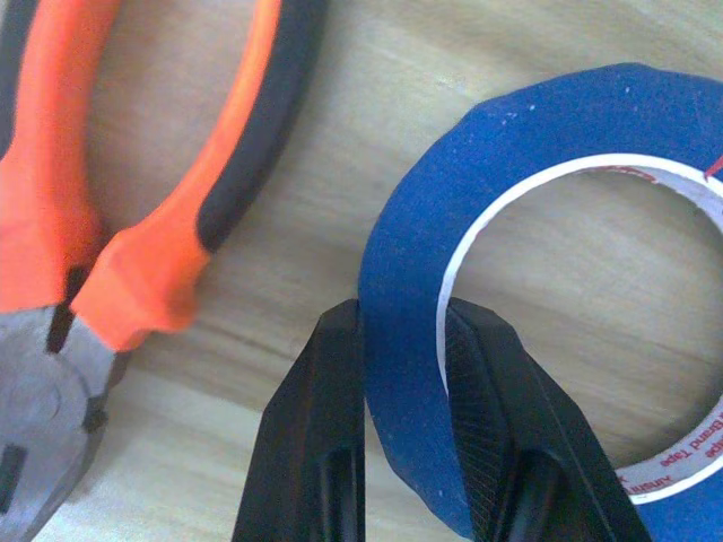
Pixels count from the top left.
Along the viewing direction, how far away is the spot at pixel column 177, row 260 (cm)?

about 8.8 centimeters

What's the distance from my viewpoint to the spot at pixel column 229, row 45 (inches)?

about 3.8 inches

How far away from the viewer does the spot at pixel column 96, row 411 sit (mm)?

about 95 millimeters

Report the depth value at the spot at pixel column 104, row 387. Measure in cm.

about 9.0 centimeters

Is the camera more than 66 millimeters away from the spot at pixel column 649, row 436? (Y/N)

Y

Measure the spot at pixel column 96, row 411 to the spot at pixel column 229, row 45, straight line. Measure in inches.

about 3.3 inches

